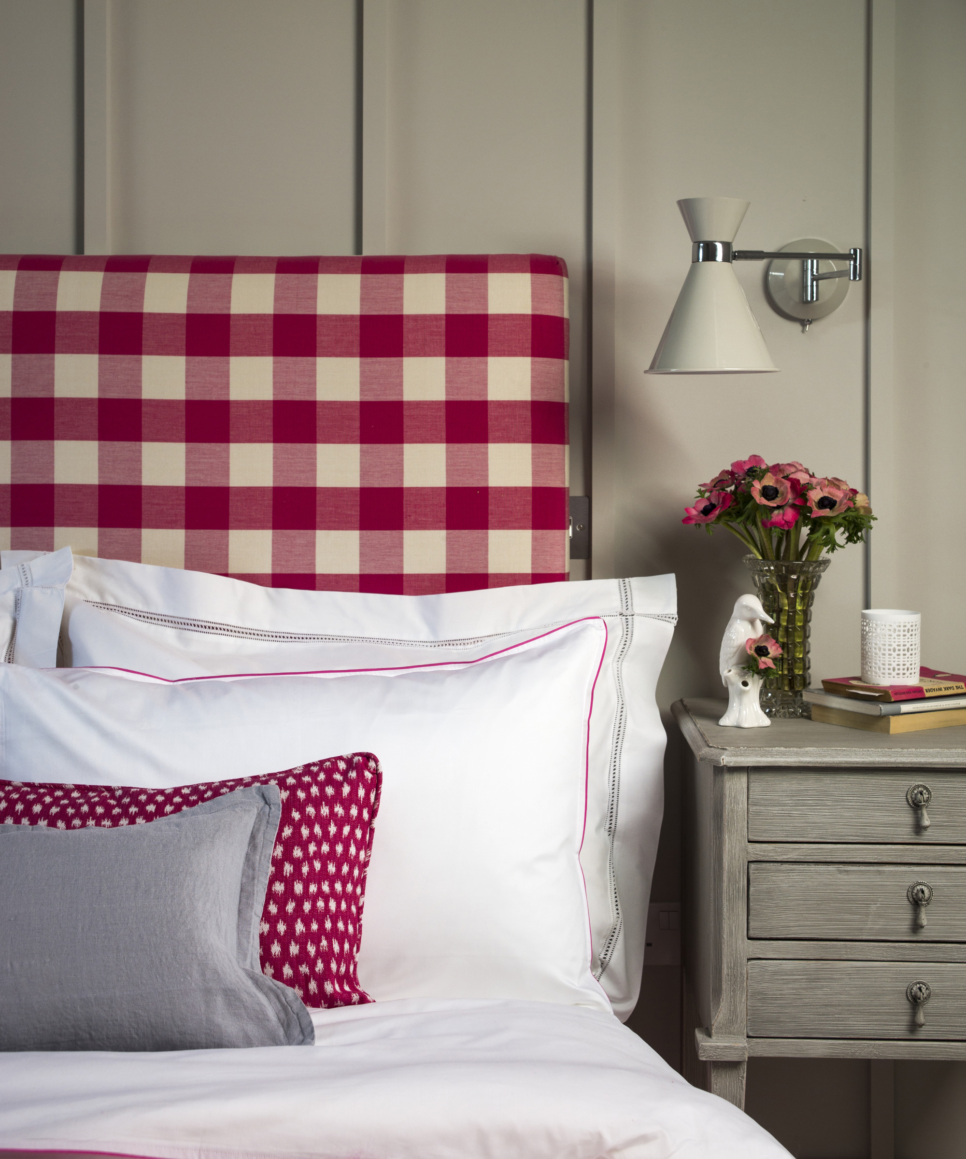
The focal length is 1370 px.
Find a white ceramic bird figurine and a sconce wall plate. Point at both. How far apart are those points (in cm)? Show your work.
White ceramic bird figurine: at (741, 632), depth ≈ 169.0 cm
Sconce wall plate: at (793, 282), depth ≈ 189.9 cm
Difference in the image plane ≈ 49.0 cm
Depth difference = 189.9 - 169.0 = 20.9 cm
Total distance = √(difference in the image plane² + depth difference²) = √(49.0² + 20.9²) = 53.3 cm
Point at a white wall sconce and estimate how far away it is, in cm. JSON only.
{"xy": [725, 304], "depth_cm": 172.5}
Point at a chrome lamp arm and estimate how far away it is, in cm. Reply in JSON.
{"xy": [807, 267], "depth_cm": 188.6}
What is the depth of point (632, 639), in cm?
173.5
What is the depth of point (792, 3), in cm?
190.3
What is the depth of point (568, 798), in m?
1.543
